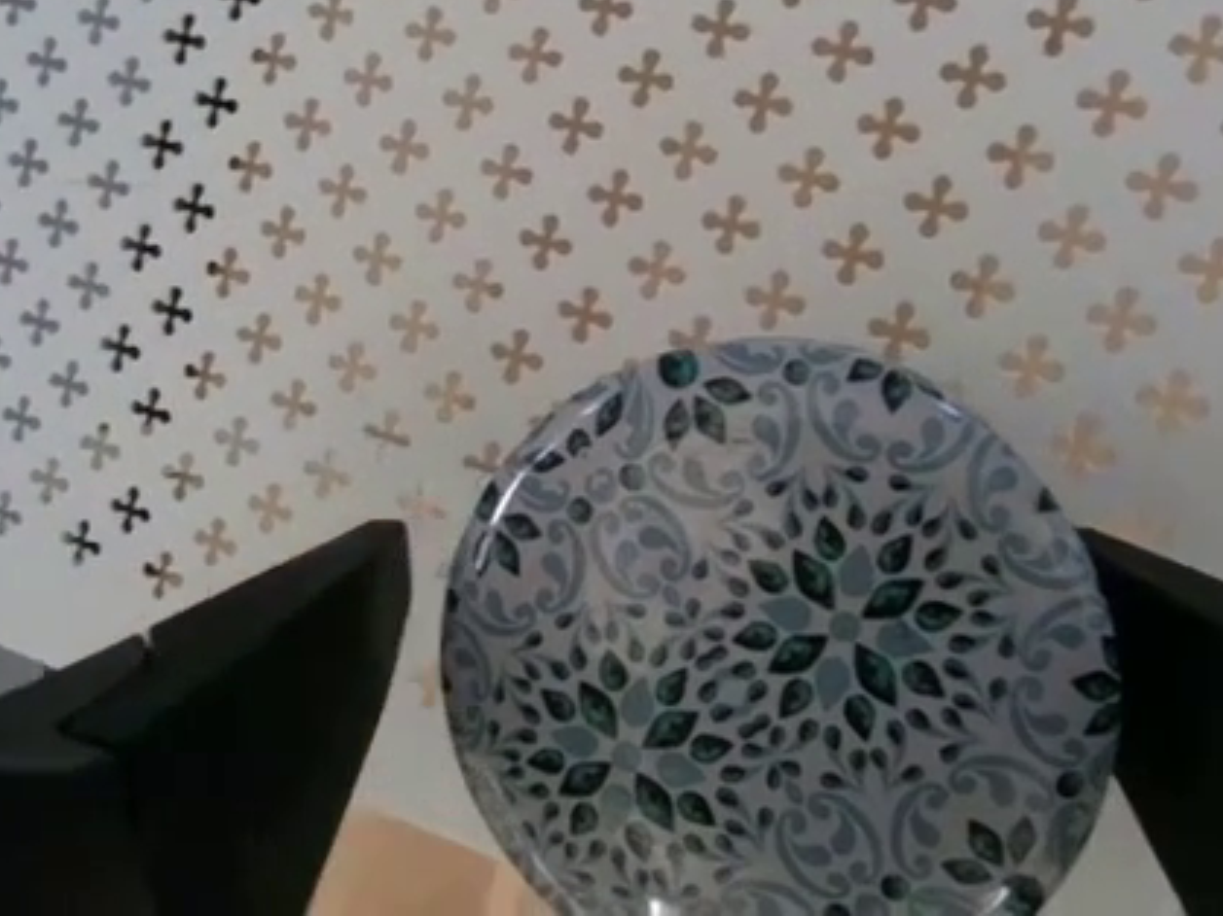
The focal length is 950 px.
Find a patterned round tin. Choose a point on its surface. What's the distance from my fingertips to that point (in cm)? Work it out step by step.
Where the fingertips would meet: pixel (724, 565), depth ~ 11.0 cm
Patterned round tin: pixel (780, 631), depth ~ 8.4 cm
Forward = object depth - fingertip depth = 8.4 - 11.0 = -2.6 cm
Right of the fingertips ~ 0.3 cm
Down from the fingertips ~ 0.1 cm
Distance = sqrt(forward**2 + right**2 + down**2) = sqrt((-2.6)**2 + 0.3**2 + 0.1**2) = 2.6 cm
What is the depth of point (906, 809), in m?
0.082
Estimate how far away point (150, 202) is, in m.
0.143
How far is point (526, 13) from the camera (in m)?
0.127
